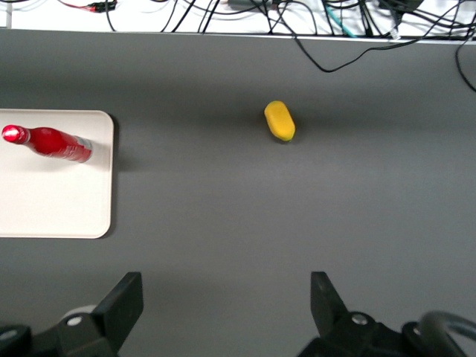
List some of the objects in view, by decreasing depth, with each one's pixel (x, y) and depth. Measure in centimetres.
1. white tray: [41, 197]; 59.6 cm
2. red bottle: [48, 142]; 47.1 cm

